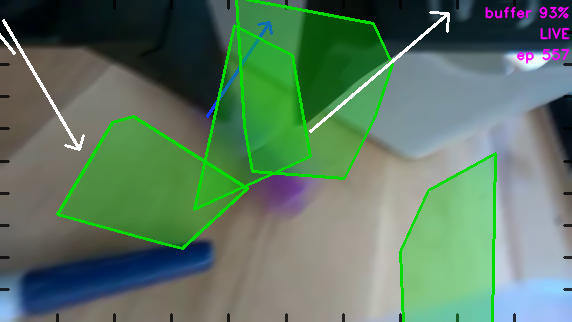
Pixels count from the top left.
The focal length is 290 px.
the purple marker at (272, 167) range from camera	12.2 centimetres
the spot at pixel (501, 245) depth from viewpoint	16.1 centimetres
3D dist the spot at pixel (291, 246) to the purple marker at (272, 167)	3.3 centimetres
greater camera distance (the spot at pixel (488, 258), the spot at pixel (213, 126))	the spot at pixel (488, 258)
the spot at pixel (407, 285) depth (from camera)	12.4 centimetres
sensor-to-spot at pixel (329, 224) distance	12.1 centimetres
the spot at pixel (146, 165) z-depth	10.1 centimetres
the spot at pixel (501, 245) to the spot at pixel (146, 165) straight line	18.7 centimetres
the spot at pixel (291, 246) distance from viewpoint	11.0 centimetres
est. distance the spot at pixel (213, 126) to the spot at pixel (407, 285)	10.7 centimetres
